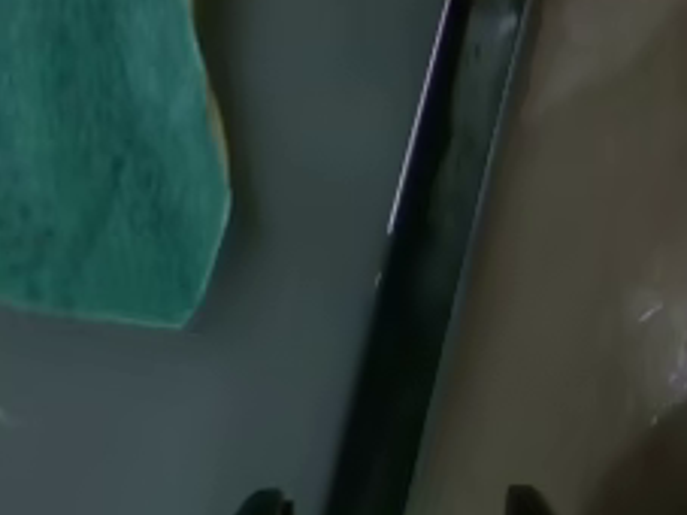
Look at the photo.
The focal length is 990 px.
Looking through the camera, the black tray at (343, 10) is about 24.7 cm away.
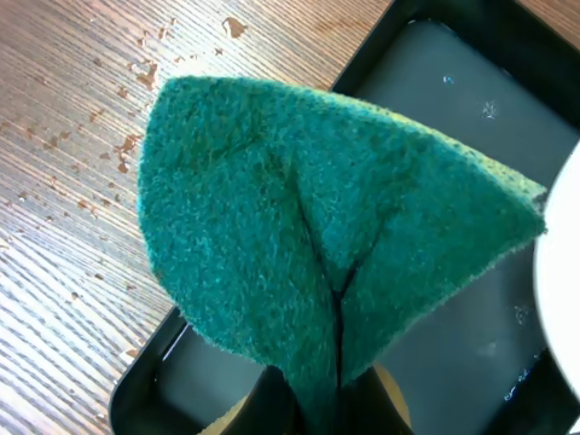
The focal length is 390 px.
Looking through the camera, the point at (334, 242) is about 7.4 cm away.
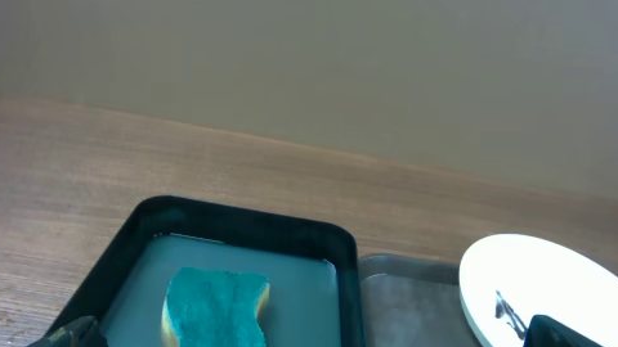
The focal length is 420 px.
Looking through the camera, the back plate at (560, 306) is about 37.6 cm away.
